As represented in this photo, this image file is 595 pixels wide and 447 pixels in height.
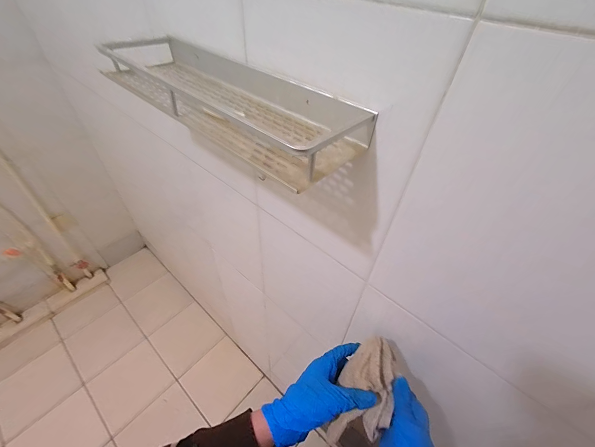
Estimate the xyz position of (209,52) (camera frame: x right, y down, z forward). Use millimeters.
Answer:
(-132, -260, 408)

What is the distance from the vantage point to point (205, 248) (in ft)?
6.435

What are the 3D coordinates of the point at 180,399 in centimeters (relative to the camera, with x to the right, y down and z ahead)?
(-61.4, 92.7, 143.8)

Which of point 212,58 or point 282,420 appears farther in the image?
point 212,58

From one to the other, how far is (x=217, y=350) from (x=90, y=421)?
2.181 feet

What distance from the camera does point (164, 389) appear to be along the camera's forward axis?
142.5 cm

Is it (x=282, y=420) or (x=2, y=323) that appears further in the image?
(x=2, y=323)

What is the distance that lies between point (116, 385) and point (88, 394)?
120mm

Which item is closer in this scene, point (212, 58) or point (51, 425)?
point (212, 58)

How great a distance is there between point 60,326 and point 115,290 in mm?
321

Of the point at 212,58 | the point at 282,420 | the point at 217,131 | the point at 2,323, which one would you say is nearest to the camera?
the point at 217,131

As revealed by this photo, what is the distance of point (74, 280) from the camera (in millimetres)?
1770

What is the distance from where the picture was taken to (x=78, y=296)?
69.12 inches

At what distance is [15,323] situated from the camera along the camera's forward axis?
59.90 inches

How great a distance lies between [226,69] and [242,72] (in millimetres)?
32

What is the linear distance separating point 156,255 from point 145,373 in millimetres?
799

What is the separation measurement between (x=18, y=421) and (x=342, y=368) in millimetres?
1788

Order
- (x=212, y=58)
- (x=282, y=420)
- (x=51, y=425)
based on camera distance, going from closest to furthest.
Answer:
(x=282, y=420), (x=212, y=58), (x=51, y=425)

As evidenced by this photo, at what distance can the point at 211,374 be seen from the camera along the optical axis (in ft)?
4.961

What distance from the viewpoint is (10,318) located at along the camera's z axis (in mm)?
1524

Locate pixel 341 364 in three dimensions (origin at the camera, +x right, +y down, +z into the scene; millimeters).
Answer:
(67, 213, 407)

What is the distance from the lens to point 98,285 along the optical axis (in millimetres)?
1825

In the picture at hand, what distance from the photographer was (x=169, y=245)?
201.6 centimetres
